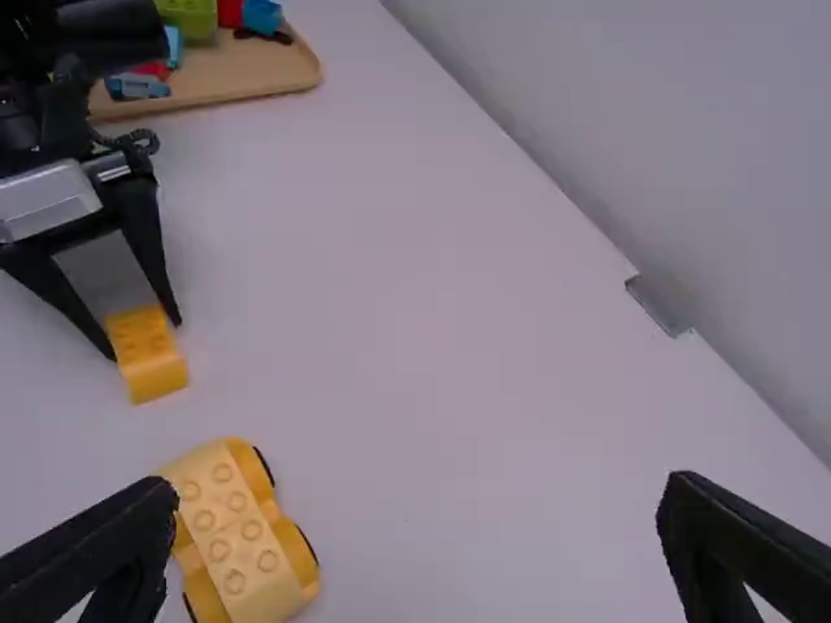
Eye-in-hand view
Question: Forward gap along the gripper's axis between gripper tips and the yellow toy car at [247, 561] (cm)? Format: JSON
Answer: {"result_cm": 9.1}

Question: How far in the gripper's pointing direction does the paler yellow block at [151, 364] lie beyond the fingertips (cm)? Format: JSON
Answer: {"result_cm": 18.0}

Question: How big a vertical shift, in the gripper frame, aims the gripper at the yellow toy car at [247, 561] (cm)? Format: JSON Positive means down.
Answer: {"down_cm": 13.1}

Question: Does the end effector need a leftward or rightward shift to align with the paler yellow block at [151, 364]? Format: JSON
Answer: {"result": "left"}

Question: The yellow toy car at [247, 561] right of the gripper? Format: JSON
Answer: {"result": false}

